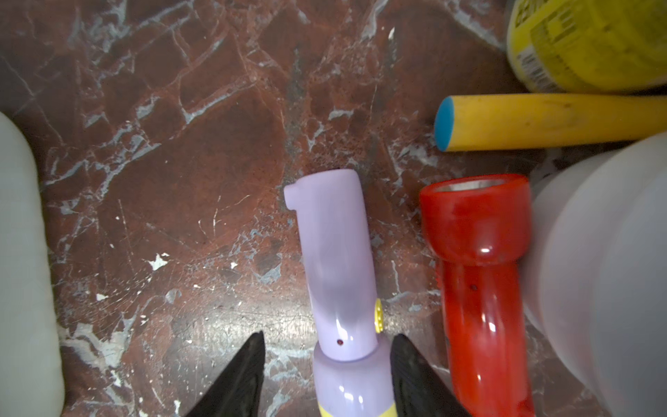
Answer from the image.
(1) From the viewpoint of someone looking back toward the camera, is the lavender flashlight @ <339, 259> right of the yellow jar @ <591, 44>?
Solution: yes
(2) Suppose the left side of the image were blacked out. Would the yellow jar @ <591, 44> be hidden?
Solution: no
